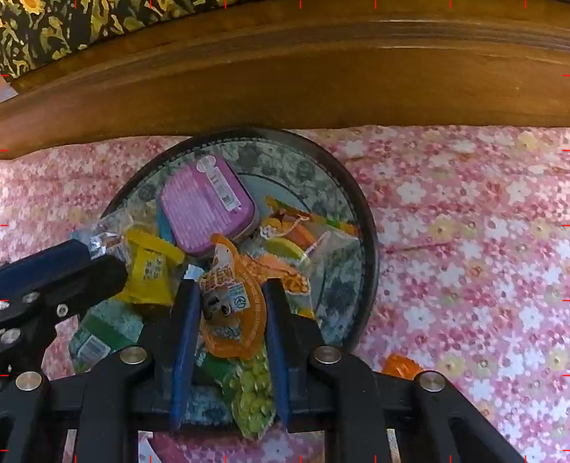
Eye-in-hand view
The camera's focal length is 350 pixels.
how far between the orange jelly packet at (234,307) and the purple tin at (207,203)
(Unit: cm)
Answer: 8.4 centimeters.
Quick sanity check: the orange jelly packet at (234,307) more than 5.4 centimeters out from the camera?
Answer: Yep.
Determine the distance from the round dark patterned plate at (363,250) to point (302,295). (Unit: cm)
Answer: 3.6 centimeters.
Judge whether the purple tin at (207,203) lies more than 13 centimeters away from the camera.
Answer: Yep.
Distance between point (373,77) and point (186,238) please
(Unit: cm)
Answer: 13.0 centimeters.
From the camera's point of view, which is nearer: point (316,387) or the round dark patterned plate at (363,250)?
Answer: Point (316,387).
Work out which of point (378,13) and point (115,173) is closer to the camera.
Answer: Point (378,13).
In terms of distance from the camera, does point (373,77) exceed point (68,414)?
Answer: Yep.
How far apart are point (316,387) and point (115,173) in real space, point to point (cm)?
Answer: 21.3 centimeters.
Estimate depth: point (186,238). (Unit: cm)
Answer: 18.0 centimeters.
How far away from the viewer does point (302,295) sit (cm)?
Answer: 14.4 centimeters.
